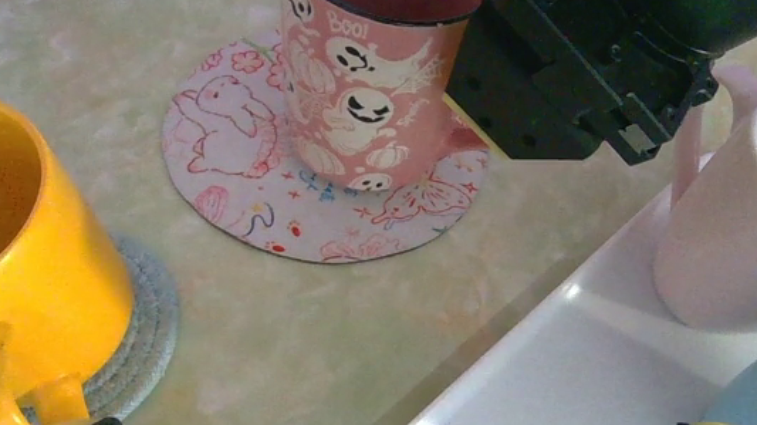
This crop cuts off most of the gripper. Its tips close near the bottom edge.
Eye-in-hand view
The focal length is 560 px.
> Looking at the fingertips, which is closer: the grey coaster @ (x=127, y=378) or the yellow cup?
It's the yellow cup that's closer.
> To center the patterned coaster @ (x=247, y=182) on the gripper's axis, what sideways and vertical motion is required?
Move the gripper 7.9 cm left and 4.6 cm down.
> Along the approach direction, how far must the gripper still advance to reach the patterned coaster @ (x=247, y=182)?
About 20.3 cm along the axis.
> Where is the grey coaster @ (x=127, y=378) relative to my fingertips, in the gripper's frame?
The hand-frame displacement from the fingertips to the grey coaster @ (x=127, y=378) is 11.4 cm left, 9.4 cm down and 10.6 cm forward.
